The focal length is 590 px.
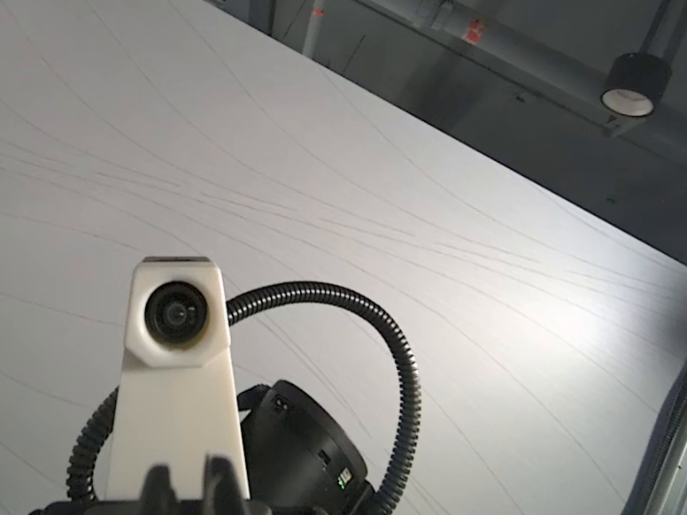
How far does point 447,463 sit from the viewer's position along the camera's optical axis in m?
0.77

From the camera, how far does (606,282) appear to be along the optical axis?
831 millimetres

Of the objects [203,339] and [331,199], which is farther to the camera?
[331,199]

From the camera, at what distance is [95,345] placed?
27.84 inches

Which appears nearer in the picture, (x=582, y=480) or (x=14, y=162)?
(x=14, y=162)

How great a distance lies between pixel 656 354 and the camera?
82.7 cm

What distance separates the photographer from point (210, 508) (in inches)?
3.36

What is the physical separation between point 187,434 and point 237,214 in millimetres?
582

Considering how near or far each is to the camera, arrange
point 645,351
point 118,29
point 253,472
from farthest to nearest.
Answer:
1. point 645,351
2. point 118,29
3. point 253,472

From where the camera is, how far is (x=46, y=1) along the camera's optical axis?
2.488 feet

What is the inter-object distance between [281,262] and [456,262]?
0.693 feet

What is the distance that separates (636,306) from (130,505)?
2.487ft

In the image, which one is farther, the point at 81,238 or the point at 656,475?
the point at 656,475

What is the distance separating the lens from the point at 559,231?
83.1 centimetres

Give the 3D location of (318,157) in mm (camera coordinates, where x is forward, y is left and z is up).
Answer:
(794, 38, 125)

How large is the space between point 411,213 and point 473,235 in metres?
0.08

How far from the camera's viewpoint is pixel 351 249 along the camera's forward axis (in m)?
0.78

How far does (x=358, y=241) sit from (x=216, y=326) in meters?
0.59

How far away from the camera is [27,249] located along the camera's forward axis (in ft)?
2.32

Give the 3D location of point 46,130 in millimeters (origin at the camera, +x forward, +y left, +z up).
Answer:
(734, 403, 159)

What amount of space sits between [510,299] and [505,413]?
0.400 ft

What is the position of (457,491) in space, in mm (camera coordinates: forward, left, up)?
(763, -110, -235)

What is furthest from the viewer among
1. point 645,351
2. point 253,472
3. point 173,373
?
point 645,351
